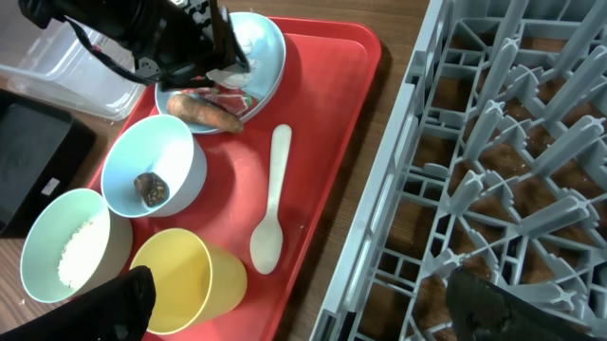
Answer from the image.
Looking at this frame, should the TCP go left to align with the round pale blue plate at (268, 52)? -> Yep
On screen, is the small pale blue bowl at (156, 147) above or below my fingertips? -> Above
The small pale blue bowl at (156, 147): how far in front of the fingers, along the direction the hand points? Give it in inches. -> 10.7 in
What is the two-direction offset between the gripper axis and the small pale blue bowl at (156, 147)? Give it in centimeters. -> Left: 17.4 cm and down: 5.7 cm
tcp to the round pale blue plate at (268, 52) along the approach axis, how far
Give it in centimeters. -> 34.5 cm
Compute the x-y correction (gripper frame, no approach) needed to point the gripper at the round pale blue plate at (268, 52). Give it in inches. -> Left: 1.7 in and up: 1.8 in
